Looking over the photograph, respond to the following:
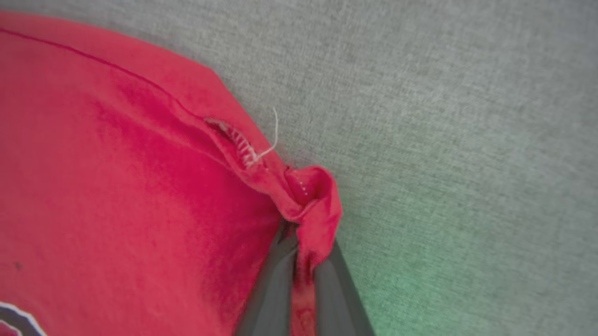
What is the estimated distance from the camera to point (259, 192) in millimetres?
84

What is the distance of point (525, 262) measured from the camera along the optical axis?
0.090m

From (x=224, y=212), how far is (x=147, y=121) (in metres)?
0.047

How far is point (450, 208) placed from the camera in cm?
8.9

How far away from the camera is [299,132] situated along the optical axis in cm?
8.8

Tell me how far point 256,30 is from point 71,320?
0.155 metres

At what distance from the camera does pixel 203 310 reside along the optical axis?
97 mm

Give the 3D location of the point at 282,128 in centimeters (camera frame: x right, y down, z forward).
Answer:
(-0.6, -1.5, 8.9)

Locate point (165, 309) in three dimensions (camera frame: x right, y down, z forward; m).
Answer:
(-0.058, 0.062, 0.098)

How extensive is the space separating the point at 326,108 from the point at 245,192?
4.5cm

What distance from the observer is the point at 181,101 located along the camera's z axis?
0.084 meters

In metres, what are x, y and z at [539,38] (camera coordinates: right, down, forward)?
(0.093, -0.049, 0.082)

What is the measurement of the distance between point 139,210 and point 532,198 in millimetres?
159

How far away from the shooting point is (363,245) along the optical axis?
0.301 feet

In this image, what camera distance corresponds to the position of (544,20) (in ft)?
0.268

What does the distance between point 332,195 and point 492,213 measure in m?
0.066

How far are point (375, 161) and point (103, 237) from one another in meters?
0.119

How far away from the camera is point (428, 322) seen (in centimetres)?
9.5
